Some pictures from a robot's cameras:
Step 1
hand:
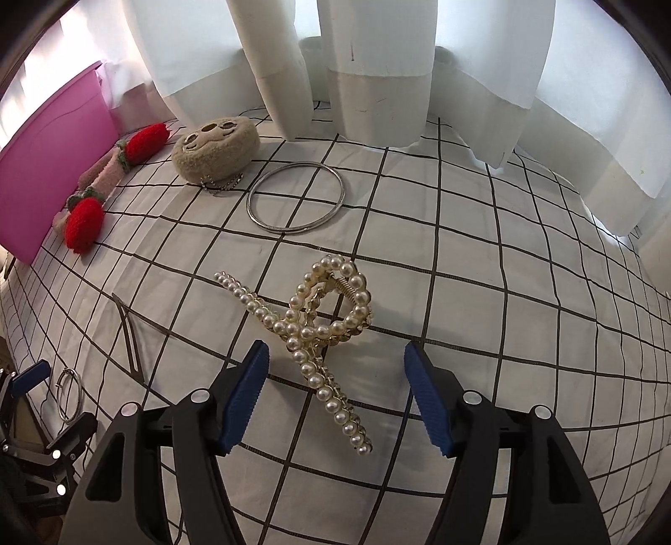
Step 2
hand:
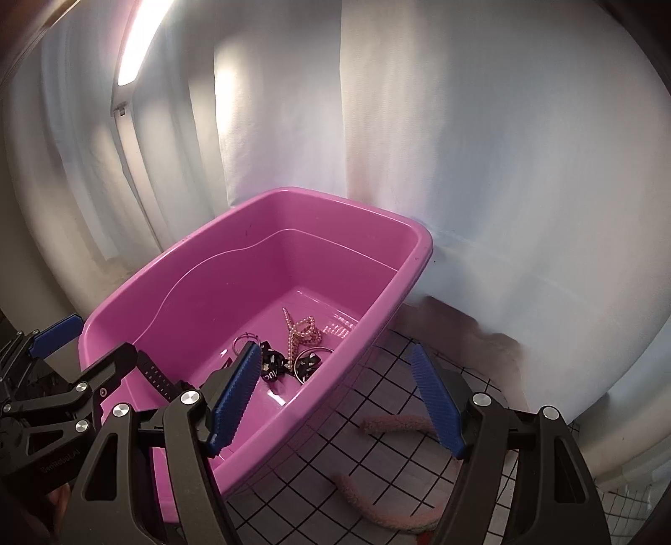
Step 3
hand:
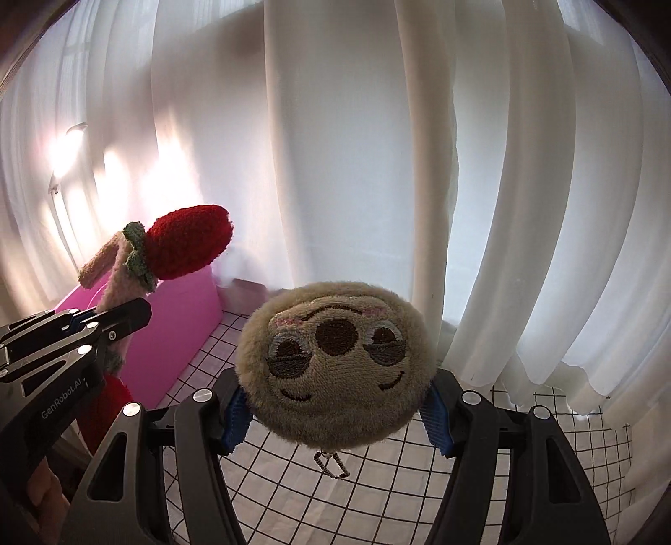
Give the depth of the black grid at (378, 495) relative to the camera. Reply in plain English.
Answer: About 246 millimeters from the camera.
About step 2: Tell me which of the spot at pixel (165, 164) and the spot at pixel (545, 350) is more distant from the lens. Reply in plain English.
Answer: The farther one is the spot at pixel (165, 164).
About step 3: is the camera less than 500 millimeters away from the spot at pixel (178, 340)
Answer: yes
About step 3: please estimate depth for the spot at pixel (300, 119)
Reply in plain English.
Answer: It's roughly 251 millimeters from the lens.
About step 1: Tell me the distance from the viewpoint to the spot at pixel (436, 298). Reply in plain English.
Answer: It's roughly 135 millimeters from the lens.
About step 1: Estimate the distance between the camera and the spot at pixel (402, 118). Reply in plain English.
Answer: Somewhere near 169 millimeters.
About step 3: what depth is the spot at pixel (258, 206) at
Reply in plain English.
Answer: Looks like 396 millimeters.
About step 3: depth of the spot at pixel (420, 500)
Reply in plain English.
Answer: The depth is 233 millimeters.
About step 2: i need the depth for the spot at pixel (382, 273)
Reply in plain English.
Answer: The camera is 329 millimeters from the spot at pixel (382, 273).
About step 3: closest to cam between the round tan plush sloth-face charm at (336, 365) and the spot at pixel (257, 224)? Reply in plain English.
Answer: The round tan plush sloth-face charm at (336, 365) is closer to the camera.
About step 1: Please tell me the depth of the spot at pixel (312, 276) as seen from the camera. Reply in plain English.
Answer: The depth is 105 millimeters.
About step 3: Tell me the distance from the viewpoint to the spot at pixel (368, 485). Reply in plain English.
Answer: Maybe 259 millimeters.
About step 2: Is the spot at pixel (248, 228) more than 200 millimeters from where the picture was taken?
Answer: yes
